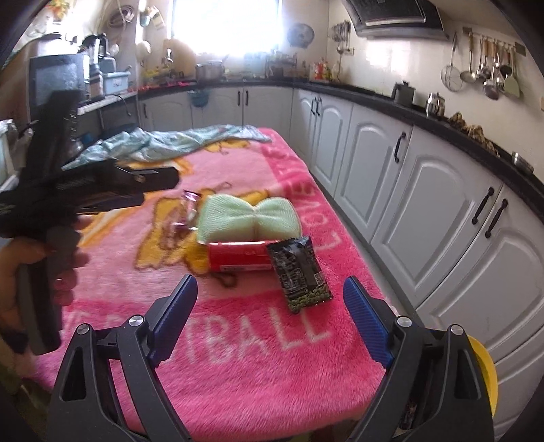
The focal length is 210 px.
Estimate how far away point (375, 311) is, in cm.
8.1
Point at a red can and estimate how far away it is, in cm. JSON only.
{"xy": [241, 260], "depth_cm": 22.1}
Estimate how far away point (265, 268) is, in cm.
23.0
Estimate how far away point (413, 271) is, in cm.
65.4
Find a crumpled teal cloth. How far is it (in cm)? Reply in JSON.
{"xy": [163, 143], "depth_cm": 51.9}
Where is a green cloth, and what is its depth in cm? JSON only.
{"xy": [248, 217], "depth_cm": 25.4}
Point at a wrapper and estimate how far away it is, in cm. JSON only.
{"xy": [189, 212], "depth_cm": 29.6}
